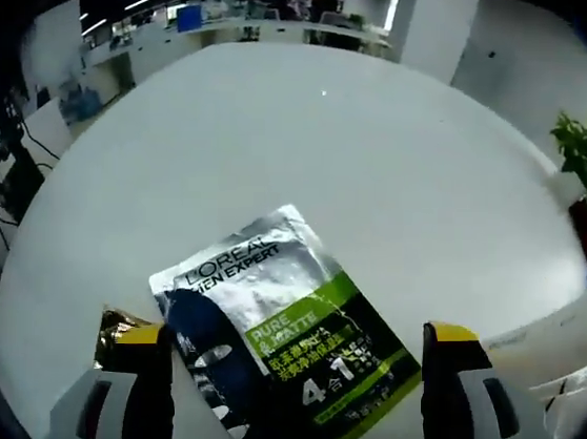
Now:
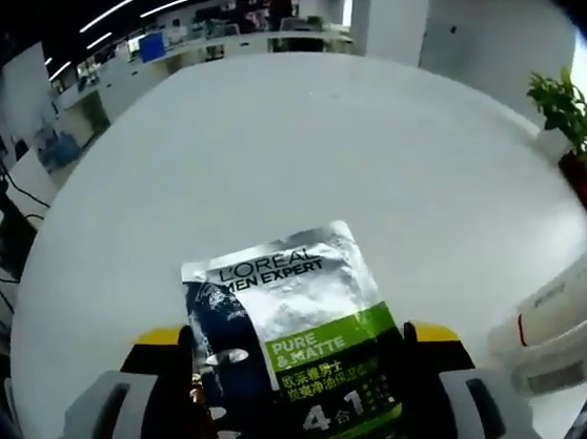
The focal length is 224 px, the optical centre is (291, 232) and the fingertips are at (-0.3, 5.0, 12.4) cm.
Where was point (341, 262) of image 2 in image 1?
[296, 243]
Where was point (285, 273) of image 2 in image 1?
[246, 264]
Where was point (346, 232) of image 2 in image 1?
[296, 215]
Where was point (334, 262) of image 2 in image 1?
[289, 244]
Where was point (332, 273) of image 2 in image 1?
[290, 255]
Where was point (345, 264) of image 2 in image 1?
[300, 244]
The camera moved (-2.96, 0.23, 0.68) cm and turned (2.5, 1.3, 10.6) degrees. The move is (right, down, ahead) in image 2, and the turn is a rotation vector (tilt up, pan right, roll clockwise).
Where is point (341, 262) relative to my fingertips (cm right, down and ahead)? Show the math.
Match in image 1: (296, 243)
Lens distortion: small
Without the rotation = (296, 243) rotated by (-2.5, -1.3, -10.6) degrees = (294, 252)
Disparity in x = 294 - 341 = -47 px
Pixels from centre = 294 - 291 = 3 px
Depth = (focal length · move right - pixels from centre · move ahead) / disparity = (224 · (-2.96) - 3 · 0.68) / (-47) = (-663.04 - 2.04) / (-47) = -665.08 / (-47) = 14.2 cm
Right of the camera = (x - centre x) · depth / focal length = (341 - 291) · 14.2 / 224 = 3.2 cm
Down from the camera = (y - centre y) · depth / focal length = (262 - 232) · 14.2 / 224 = 1.9 cm
Offset = (right, down, depth) - fingertips = (3.2, 1.9, 14.2) - (-0.3, 5.0, 12.4) = (3.5, -3.1, 1.8) cm
Would the fingertips close on that exact spot? no
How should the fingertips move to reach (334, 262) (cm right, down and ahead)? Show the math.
Match in image 1: (289, 244)
Lens distortion: small
Without the rotation = (289, 244) rotated by (-2.5, -1.3, -10.6) degrees = (287, 254)
Disparity in x = 287 - 334 = -47 px
Pixels from centre = 287 - 291 = -4 px
Depth = (focal length · move right - pixels from centre · move ahead) / disparity = (224 · (-2.96) - (-4) · 0.68) / (-47) = (-663.04 - (-2.72)) / (-47) = -660.32 / (-47) = 14.0 cm
Right of the camera = (x - centre x) · depth / focal length = (334 - 291) · 14.0 / 224 = 2.7 cm
Down from the camera = (y - centre y) · depth / focal length = (262 - 232) · 14.0 / 224 = 1.9 cm
Offset = (right, down, depth) - fingertips = (2.7, 1.9, 14.0) - (-0.3, 5.0, 12.4) = (3.0, -3.1, 1.6) cm
Would the fingertips close on that exact spot? no
